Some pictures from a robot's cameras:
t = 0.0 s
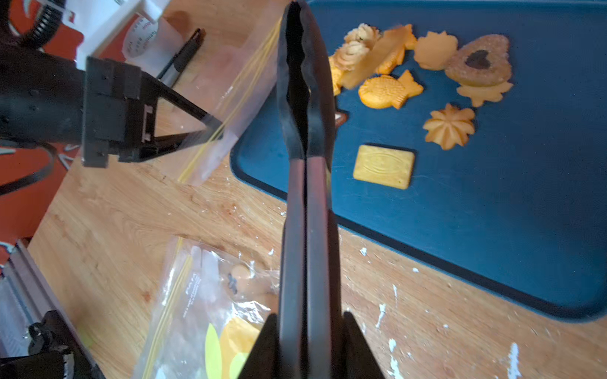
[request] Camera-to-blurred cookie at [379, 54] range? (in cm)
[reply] 27.2
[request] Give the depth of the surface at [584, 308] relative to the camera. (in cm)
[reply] 18.2
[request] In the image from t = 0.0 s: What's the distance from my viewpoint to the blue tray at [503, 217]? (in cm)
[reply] 21.3
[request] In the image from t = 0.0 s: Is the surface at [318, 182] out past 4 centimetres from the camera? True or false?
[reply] true
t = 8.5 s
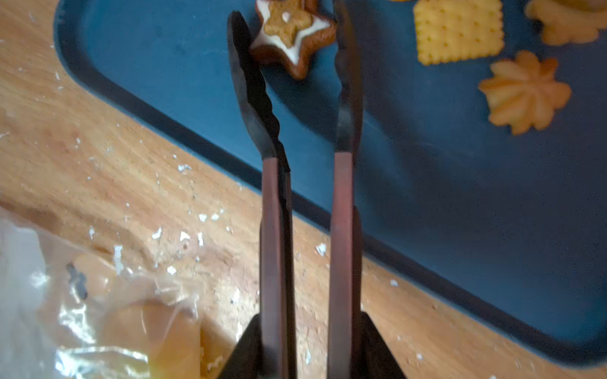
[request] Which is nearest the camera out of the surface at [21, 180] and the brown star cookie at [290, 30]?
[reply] brown star cookie at [290, 30]
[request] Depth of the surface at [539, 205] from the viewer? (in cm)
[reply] 14.8
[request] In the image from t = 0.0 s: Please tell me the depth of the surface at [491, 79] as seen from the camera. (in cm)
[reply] 21.4
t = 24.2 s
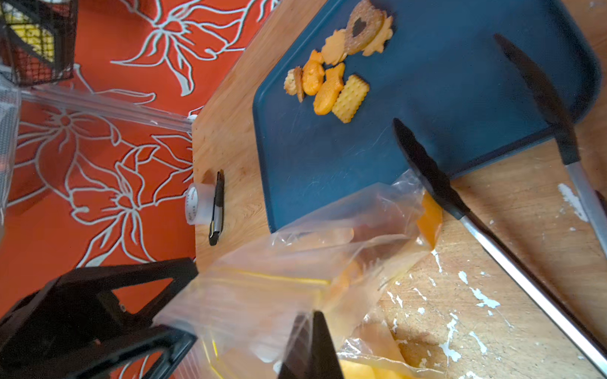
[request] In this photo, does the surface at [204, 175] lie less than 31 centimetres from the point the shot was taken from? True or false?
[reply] false
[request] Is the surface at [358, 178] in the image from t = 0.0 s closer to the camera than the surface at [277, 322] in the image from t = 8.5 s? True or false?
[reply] false
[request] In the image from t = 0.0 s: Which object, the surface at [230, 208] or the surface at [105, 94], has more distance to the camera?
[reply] surface at [230, 208]
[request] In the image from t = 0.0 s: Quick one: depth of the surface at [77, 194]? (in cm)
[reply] 48.9
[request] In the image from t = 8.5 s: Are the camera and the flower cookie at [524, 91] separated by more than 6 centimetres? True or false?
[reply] true
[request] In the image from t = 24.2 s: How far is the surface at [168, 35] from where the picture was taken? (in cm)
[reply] 53.4
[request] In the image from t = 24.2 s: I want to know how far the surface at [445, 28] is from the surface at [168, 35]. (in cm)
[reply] 54.3
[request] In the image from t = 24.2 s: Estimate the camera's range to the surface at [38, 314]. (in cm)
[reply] 13.0
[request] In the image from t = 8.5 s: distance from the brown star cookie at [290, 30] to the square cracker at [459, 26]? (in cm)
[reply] 9.5
